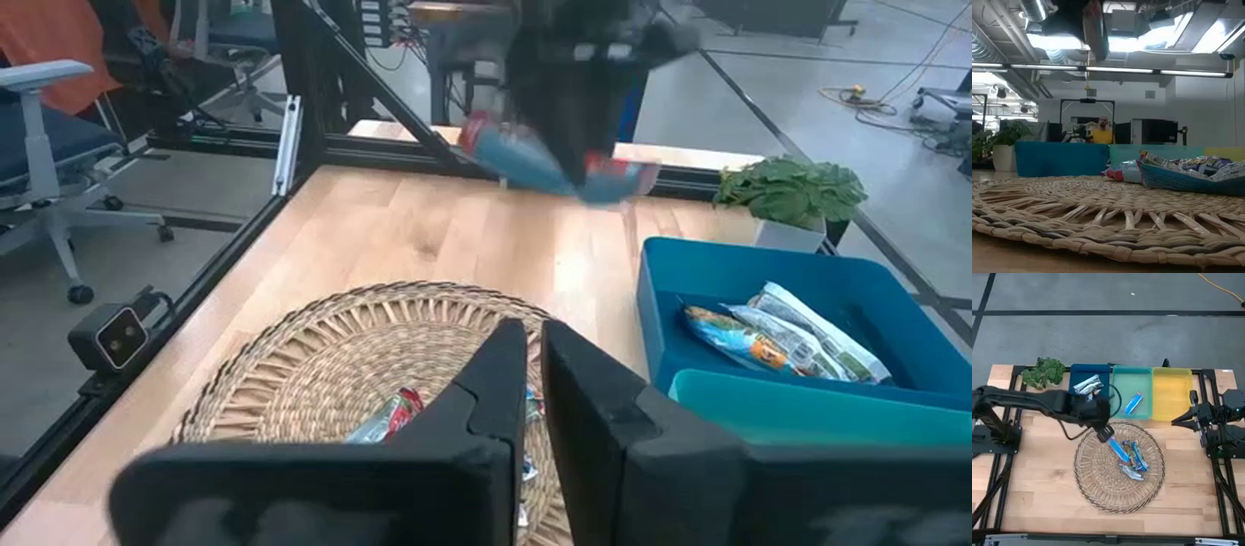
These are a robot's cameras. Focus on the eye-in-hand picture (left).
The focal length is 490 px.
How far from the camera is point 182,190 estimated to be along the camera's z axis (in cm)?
236.3

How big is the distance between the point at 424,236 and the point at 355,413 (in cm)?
29.3

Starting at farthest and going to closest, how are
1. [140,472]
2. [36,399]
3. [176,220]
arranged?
[176,220] → [36,399] → [140,472]

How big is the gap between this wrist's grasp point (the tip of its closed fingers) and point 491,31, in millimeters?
239

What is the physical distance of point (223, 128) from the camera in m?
0.820

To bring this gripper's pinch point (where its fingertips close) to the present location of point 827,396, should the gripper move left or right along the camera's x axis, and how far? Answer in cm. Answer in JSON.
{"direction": "right", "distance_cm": 25.1}

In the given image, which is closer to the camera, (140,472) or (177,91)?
(140,472)

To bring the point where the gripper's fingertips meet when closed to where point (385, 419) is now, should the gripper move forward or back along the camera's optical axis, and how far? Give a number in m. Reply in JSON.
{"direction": "forward", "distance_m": 0.264}

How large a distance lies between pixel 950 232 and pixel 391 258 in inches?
126.45

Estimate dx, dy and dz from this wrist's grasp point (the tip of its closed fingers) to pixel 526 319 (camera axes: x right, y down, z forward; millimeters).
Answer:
(26, 29, 402)

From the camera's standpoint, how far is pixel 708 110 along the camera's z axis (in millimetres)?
3797

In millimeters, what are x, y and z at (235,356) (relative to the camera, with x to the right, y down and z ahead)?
(-229, 76, 441)

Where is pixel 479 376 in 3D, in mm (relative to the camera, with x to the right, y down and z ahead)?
(-2, 16, 77)

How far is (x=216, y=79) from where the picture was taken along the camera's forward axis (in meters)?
2.901

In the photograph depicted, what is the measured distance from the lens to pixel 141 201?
89.07 inches

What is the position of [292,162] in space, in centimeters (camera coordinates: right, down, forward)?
(-29.4, -16.4, 72.9)

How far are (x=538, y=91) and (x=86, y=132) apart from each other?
204.3 cm

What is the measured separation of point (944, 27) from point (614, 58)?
18.486 ft

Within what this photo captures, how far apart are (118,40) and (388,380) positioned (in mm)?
630

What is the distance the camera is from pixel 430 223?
675 millimetres

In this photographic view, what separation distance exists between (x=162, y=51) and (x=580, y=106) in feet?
2.411

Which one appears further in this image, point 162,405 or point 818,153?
point 818,153

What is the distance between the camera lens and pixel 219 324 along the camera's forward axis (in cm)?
49.5

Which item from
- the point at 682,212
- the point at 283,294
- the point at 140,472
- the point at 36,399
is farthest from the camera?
the point at 36,399

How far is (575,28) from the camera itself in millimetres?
280

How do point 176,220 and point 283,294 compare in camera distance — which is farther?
point 176,220

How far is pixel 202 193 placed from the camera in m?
2.344
